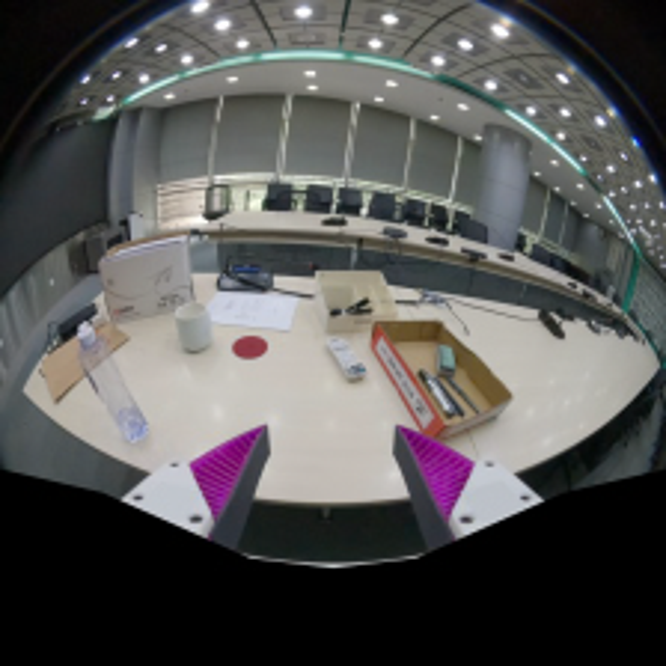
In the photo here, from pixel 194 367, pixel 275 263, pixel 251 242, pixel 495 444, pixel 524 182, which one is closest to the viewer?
pixel 495 444

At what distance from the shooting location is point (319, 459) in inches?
15.75

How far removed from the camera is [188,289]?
705 millimetres

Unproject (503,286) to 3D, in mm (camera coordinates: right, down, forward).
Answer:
(2639, -696, 3380)

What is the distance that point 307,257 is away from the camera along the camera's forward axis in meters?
2.363

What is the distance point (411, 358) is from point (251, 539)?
1.142m

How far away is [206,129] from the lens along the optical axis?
3434 millimetres

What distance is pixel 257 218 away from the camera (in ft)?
7.076

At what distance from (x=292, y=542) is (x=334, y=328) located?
1063mm

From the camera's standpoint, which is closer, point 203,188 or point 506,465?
point 506,465

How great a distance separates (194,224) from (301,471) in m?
5.124

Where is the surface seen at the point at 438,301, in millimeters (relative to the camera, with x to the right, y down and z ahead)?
(420, -121, 990)

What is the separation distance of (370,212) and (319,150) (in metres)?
1.711

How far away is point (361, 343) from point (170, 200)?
5.660m

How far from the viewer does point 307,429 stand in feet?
1.477

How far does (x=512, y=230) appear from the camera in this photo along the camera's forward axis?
3535mm

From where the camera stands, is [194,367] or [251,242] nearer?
[194,367]

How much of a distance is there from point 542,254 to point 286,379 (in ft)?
14.856

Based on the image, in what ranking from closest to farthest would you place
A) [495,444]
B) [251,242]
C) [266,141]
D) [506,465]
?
[506,465] → [495,444] → [251,242] → [266,141]

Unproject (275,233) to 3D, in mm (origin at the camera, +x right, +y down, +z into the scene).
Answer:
(-449, -738, 1824)

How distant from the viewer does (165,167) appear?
363.5 centimetres

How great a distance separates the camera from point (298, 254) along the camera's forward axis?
230.1 cm

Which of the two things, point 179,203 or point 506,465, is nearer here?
point 506,465
